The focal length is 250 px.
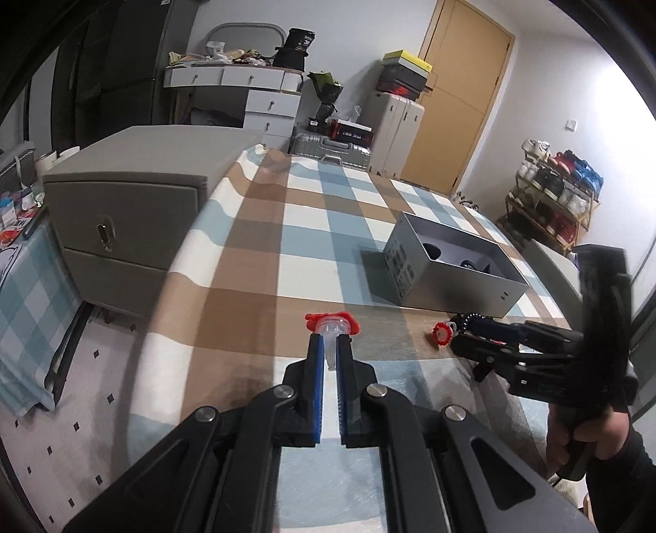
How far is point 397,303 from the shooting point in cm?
26.2

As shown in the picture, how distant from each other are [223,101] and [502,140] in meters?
2.50

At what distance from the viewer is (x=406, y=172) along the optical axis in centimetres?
221.9

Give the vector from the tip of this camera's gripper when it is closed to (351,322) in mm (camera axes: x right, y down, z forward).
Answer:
(13, -12, 5)

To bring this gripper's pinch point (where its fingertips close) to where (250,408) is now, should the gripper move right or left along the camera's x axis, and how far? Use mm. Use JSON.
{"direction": "left", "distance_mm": 24}

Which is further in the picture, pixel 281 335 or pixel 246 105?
pixel 246 105

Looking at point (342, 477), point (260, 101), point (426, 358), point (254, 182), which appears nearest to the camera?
point (342, 477)

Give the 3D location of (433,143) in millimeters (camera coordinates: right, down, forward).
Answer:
(1002, -1302, 2004)

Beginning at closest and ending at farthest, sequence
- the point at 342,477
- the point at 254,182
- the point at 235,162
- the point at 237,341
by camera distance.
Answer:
1. the point at 342,477
2. the point at 237,341
3. the point at 235,162
4. the point at 254,182

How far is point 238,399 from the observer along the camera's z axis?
0.487 feet

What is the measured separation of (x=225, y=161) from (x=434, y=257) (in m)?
0.33

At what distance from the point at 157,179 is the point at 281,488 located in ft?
1.20

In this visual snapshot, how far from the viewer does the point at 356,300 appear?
0.25 meters

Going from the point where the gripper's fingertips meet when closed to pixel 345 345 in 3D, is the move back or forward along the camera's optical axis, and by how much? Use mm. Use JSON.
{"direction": "back", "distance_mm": 22}

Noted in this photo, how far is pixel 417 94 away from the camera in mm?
1367

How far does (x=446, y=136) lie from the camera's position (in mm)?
1946

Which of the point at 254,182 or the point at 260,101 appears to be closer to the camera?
the point at 254,182

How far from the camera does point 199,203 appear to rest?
294mm

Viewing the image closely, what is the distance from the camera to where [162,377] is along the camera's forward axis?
0.444 ft

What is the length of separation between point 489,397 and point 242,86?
1.78m

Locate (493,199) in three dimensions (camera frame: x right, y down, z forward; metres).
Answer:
(1.533, -0.748, 1.903)

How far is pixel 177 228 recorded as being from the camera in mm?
316

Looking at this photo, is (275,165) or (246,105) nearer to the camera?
(275,165)

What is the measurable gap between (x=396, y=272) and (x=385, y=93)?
1697 mm

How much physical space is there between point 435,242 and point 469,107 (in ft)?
8.00

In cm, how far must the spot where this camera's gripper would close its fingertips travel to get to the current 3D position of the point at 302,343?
7.1

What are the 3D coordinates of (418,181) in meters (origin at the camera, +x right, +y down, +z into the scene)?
(0.903, -0.988, 2.289)
